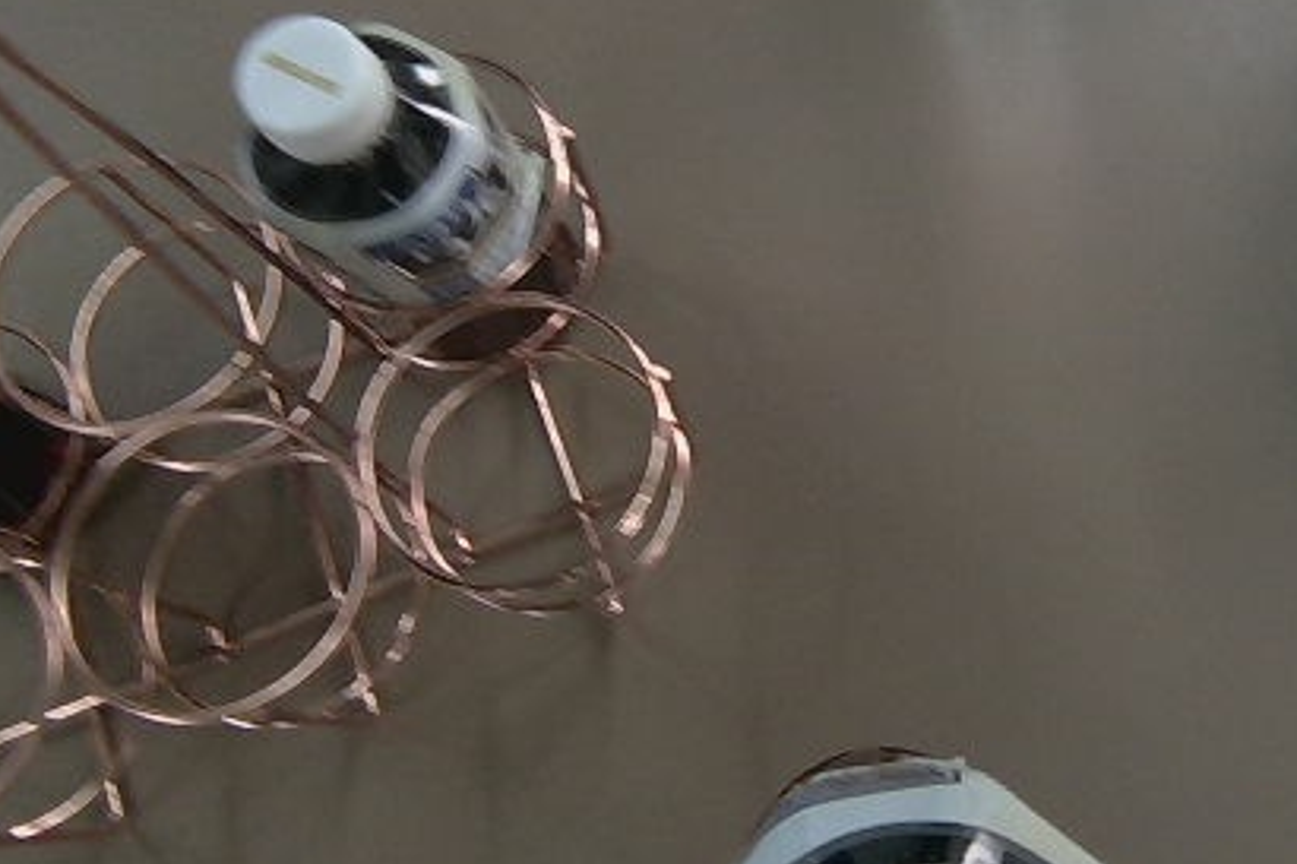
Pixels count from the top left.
(1) Is it true that the bottle at pixel (374, 153) is anywhere but the left half of the image?
Solution: no
(2) Pushing the bottle at pixel (374, 153) from its left side in the image, would it travel toward the edge or the middle of the photo?
Solution: the middle
